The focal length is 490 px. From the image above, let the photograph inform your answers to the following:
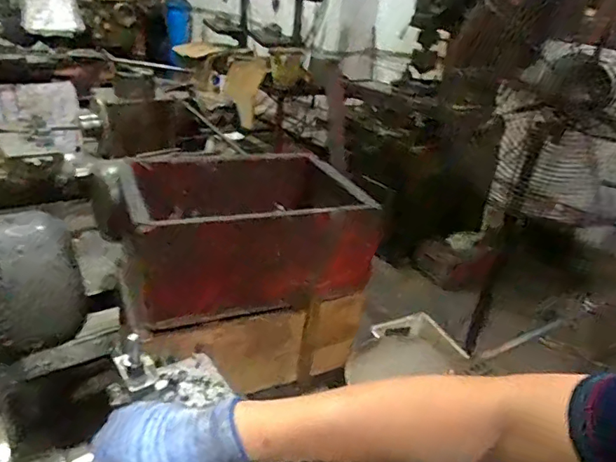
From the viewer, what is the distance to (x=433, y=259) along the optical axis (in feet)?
9.385

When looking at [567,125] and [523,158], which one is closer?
[567,125]

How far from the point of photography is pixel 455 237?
2.847 metres

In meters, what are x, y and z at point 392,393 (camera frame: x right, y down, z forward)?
(0.064, 0.123, 0.373)

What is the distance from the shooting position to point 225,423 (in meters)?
0.356

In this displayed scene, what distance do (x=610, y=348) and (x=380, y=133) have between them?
1.413 meters

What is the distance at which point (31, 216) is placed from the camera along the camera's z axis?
655mm

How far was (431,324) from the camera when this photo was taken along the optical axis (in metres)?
0.942

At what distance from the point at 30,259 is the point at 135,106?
2.379 ft

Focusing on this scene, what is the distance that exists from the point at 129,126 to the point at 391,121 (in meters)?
1.658

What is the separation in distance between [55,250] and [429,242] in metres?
2.472

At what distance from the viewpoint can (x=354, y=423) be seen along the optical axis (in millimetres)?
364

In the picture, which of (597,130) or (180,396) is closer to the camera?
(180,396)

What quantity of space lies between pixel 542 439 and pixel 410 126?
214.3 centimetres

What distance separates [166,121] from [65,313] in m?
0.772

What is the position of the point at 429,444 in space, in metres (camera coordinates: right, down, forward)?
(0.088, 0.155, 0.359)

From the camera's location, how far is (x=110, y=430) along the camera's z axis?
0.361m

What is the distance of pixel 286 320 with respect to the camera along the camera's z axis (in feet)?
2.485

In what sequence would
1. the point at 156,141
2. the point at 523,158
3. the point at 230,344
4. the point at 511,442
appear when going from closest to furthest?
the point at 511,442, the point at 230,344, the point at 156,141, the point at 523,158

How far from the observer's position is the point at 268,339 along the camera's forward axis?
2.502ft

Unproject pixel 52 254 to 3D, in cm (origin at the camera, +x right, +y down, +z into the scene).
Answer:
(-33.7, 3.1, 64.3)

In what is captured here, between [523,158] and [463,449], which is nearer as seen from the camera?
[463,449]

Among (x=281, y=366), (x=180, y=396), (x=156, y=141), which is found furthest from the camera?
(x=156, y=141)
